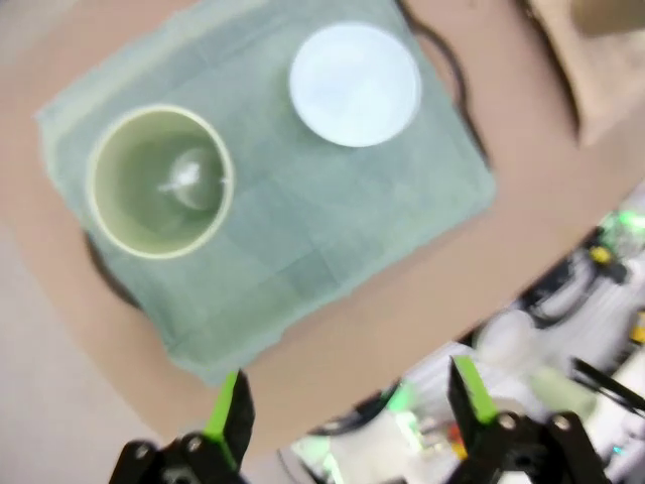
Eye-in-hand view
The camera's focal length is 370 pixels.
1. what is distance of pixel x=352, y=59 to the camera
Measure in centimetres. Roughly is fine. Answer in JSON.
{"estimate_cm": 29}
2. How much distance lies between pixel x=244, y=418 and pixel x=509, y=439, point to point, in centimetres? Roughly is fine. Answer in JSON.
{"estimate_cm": 9}
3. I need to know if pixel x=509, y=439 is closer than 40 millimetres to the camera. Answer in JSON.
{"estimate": false}
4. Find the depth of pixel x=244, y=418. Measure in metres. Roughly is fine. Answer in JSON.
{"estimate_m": 0.12}
